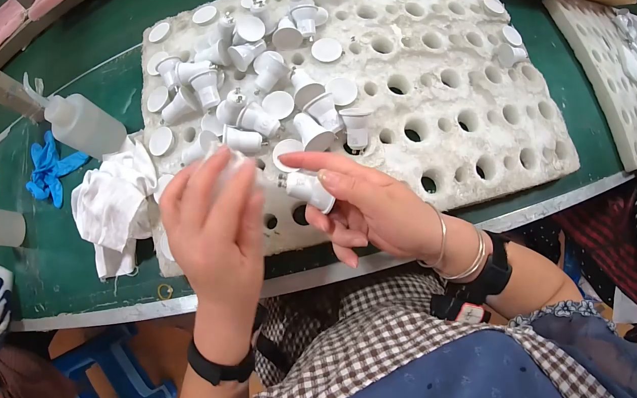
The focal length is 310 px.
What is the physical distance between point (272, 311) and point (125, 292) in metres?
0.23

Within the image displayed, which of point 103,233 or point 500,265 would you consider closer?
point 500,265

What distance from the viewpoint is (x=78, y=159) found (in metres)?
0.36

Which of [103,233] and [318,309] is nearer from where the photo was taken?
[103,233]

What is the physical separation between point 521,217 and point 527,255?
0.316 ft

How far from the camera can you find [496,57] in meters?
0.35

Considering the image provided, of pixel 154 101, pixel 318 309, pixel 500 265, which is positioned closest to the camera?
pixel 500 265

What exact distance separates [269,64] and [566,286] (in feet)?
1.35

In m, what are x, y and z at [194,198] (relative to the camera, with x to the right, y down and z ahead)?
(-0.090, -0.001, 0.214)

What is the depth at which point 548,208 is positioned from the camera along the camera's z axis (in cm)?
34.0

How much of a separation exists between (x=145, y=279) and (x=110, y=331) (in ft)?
2.77

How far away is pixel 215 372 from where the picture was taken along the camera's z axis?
245 mm

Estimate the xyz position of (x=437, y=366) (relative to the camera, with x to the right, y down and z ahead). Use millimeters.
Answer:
(87, 119, 187)

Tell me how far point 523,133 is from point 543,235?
1.696 ft

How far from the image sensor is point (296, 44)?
335mm

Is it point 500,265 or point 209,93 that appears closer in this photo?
point 500,265

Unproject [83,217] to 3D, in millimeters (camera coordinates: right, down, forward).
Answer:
(-277, 18, 289)

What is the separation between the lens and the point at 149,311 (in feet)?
1.07

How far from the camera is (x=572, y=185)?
344 millimetres

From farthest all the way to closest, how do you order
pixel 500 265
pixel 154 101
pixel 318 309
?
pixel 318 309 → pixel 154 101 → pixel 500 265

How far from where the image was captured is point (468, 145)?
31.6cm

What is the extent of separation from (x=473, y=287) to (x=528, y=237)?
26.58 inches

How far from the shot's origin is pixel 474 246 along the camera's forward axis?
9.62 inches
